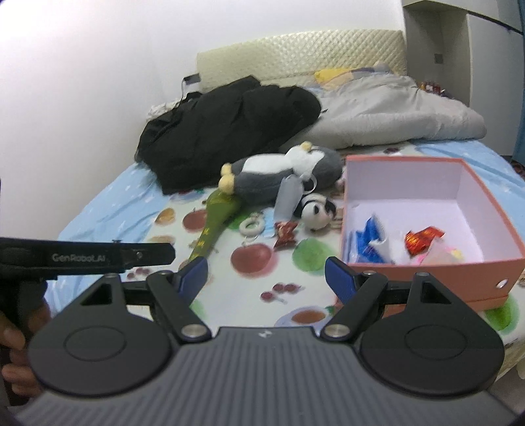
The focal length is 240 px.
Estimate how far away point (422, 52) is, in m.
1.50
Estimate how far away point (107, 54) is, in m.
1.32
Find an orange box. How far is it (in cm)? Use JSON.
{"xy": [414, 194], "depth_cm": 53.6}
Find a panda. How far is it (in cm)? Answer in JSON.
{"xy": [316, 210], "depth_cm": 49.4}
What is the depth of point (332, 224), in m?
0.54
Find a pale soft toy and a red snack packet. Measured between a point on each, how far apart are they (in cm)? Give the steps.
Pale soft toy: pixel (254, 178), depth ≈ 58.4 cm
Red snack packet: pixel (283, 228), depth ≈ 51.5 cm
Gap in the image plane ≈ 13.1 cm
Depth gap = 58.4 − 51.5 = 6.9 cm
Straight-line distance = √(gap in the image plane² + depth gap²) = √(13.1² + 6.9²) = 14.8 cm
